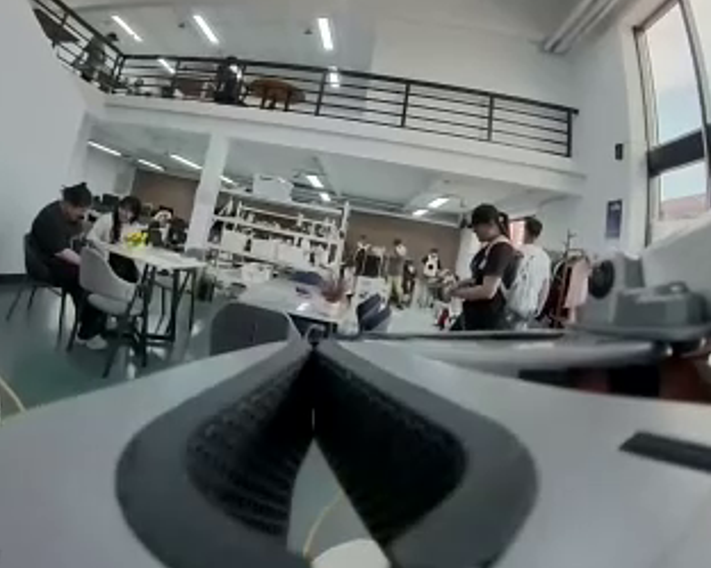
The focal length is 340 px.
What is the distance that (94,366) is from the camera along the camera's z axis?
2.013 meters

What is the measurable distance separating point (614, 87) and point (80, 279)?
5.999 meters

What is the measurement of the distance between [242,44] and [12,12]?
6.448 meters

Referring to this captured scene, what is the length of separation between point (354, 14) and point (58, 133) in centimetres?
466.5

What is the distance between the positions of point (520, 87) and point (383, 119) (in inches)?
87.83

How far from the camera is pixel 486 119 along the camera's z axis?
4622mm

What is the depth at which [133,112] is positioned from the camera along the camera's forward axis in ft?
14.225

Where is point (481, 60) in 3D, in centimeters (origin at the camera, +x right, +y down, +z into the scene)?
(209.8, -327.7, 447.5)

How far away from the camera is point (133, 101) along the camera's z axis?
4283 millimetres

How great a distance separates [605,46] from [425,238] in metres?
5.866

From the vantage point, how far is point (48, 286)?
2.011 metres

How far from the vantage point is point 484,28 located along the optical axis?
4289 millimetres

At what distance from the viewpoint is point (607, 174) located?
3882 millimetres

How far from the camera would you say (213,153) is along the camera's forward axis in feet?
14.529

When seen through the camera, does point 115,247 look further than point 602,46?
No

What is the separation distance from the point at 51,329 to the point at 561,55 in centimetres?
734.1

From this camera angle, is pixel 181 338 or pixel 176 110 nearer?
pixel 181 338

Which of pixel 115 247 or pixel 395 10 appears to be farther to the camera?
pixel 395 10

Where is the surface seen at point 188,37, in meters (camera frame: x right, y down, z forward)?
(-4.107, -5.931, 6.321)

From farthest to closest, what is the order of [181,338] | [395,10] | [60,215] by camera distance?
[395,10], [181,338], [60,215]

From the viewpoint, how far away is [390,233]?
8.827m

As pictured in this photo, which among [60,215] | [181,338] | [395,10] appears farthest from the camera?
[395,10]

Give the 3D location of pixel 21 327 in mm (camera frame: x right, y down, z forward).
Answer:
(-2430, 520, 1957)
